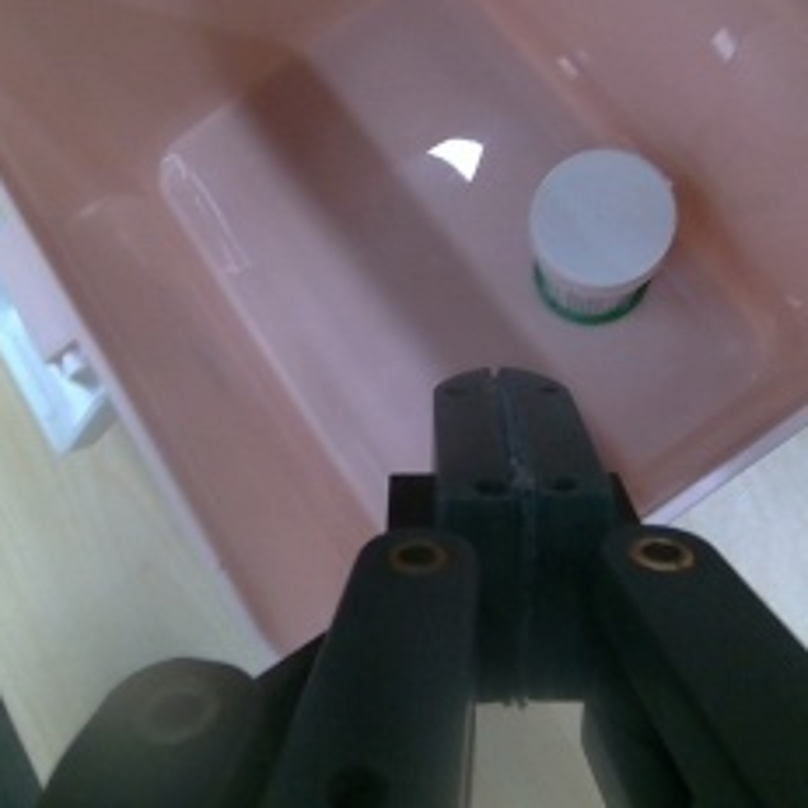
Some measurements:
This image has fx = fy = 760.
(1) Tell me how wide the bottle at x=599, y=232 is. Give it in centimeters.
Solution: Something like 3.9 centimeters.
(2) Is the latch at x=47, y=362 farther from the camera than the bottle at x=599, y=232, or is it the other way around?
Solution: The bottle is the more distant one.
